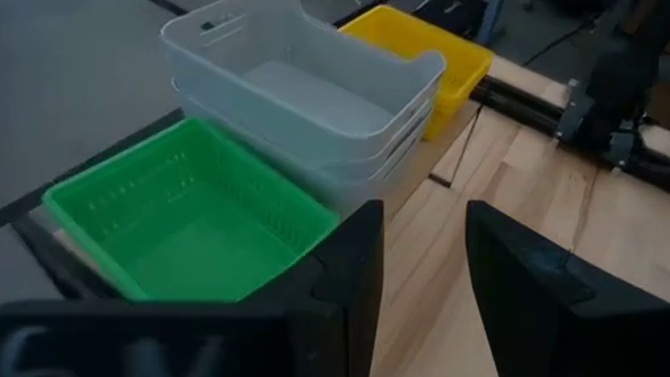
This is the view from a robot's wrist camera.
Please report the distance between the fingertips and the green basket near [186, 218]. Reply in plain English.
Around 0.285 metres to the green basket near [186, 218].
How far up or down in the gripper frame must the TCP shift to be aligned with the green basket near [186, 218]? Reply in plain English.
It's 0.110 metres down in the gripper's frame.
